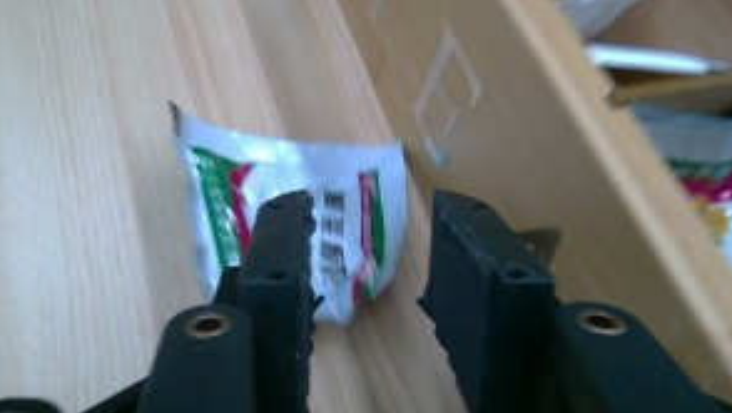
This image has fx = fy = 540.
> What's the z-distance of the small sachet located at column 334, row 187 from the camera (cm)? Just the number.
17.1
> Does the wooden box located at column 496, row 85 appear closer to the camera than the table located at column 46, row 148 in this picture?
yep
> Identify the one closer to the camera: the spot at column 267, row 297 or the spot at column 163, row 245.
spot at column 267, row 297
